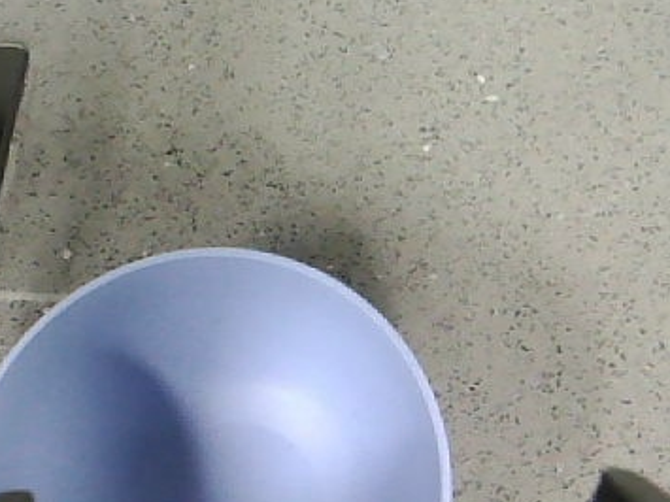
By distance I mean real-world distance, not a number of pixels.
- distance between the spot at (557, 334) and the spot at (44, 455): 19.4 cm.
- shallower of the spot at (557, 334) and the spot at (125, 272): The spot at (125, 272).
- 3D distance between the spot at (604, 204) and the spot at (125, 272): 19.6 cm.
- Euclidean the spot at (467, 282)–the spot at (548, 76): 10.2 cm.
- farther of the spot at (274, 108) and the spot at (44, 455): The spot at (274, 108).
